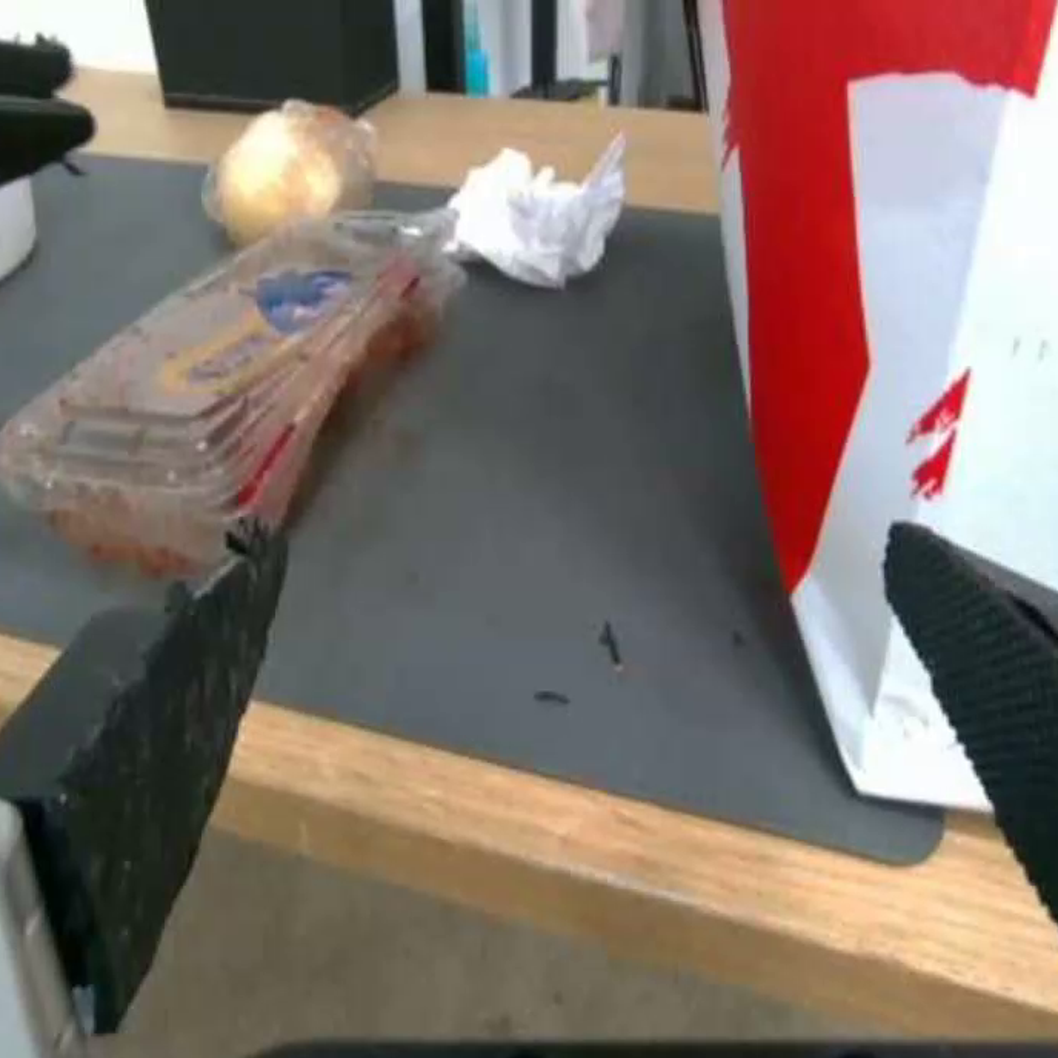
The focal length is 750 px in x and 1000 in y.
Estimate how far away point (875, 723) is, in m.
0.202
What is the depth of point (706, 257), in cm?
47.2
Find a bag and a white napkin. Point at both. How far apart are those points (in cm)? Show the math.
Bag: at (997, 205), depth: about 15.0 cm
White napkin: at (531, 225), depth: about 44.0 cm
Gap in the image plane: about 13.3 cm
Depth gap = 44.0 - 15.0 = 29.0 cm
Total distance = sqrt(gap in the image plane^2 + depth gap^2) = sqrt(13.3^2 + 29.0^2) = 31.9 cm
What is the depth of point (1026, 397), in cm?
16.1
